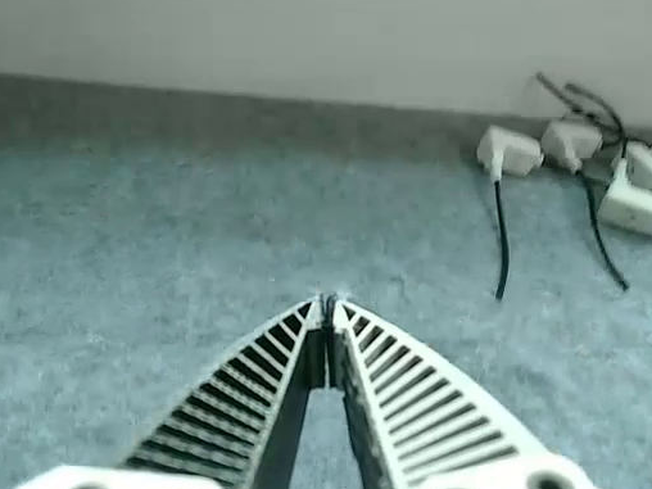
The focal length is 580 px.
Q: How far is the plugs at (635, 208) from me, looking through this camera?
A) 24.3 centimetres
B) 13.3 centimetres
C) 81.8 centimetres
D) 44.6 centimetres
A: D
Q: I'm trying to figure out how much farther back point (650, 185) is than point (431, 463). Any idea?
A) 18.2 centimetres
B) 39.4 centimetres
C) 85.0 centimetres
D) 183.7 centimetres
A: B
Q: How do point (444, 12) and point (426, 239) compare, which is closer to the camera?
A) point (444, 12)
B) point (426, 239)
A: B
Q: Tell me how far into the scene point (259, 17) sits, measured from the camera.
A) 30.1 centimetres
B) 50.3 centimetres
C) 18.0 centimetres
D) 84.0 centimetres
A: B
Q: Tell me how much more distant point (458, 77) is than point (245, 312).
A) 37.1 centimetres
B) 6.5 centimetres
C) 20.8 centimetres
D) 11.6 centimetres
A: C
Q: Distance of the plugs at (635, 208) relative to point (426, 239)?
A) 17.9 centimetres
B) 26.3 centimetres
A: A
